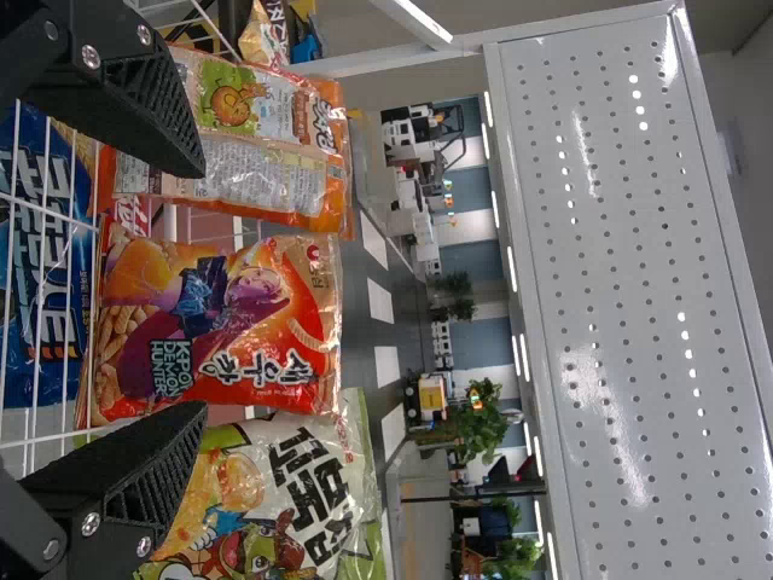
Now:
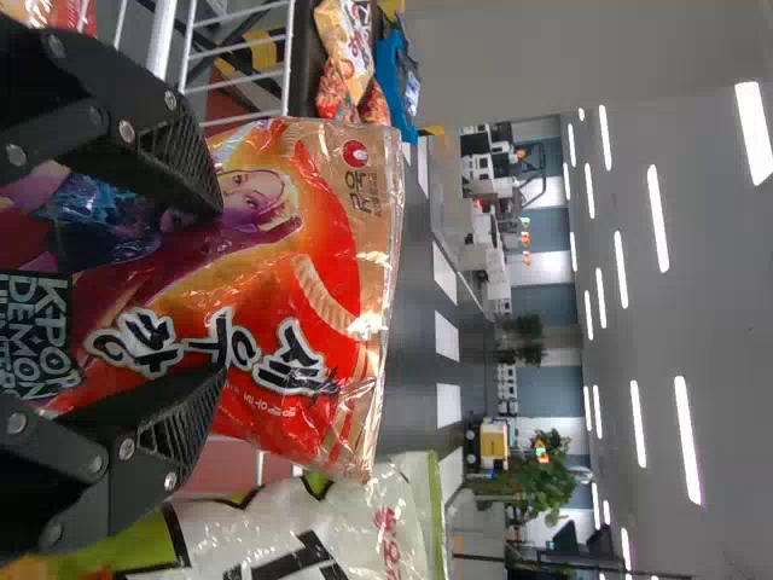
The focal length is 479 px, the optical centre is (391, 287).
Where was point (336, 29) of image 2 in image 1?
[258, 54]
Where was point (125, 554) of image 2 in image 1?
[222, 441]
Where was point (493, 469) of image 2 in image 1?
[433, 420]
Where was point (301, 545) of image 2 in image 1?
[299, 432]
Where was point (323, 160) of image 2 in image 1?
[297, 260]
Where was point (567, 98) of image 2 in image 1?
[470, 82]
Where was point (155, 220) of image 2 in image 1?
[221, 294]
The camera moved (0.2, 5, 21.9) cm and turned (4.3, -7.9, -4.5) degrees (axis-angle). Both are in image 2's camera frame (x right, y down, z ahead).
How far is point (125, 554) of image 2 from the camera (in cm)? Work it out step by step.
Match in image 1: (222, 441)
Lens distortion: small
With the camera's turn undone = (222, 441) rotated by (-4.3, 7.9, 4.5) degrees = (277, 463)
Parallax in x = 277 - 125 = 152 px
Pixels from centre = 277 - 391 = -114 px
Depth = (focal length * move right - pixels from centre * move ahead) / parallax = (479 * 0.2 - (-114) * 21.9) / 152 = (95.8 - (-2496.6)) / 152 = 2592.4 / 152 = 17.1 cm
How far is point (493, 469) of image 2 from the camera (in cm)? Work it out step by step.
Match in image 1: (433, 420)
Lens distortion: small
With the camera's turn undone = (433, 420) rotated by (-4.3, 7.9, 4.5) degrees = (490, 469)
Parallax in x = 490 - 493 = -3 px, too small to triangulate
Estimated depth ~ 703.0 cm
